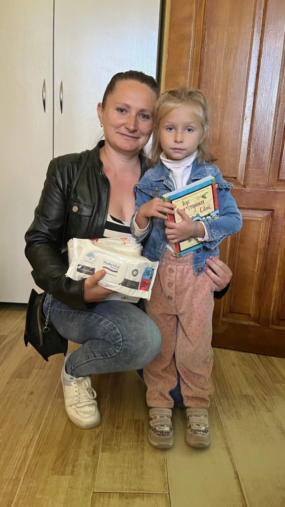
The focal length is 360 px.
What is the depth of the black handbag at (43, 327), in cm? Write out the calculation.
Edges: (31, 289), (54, 355)
Physical size ≈ 23.2 cm
Apparent size = √((54 - 31)² + (355 - 289)²) = 70 px
Distance = focal length · physical size / apparent size = 360 · 23.2 / 70 = 119.3 cm
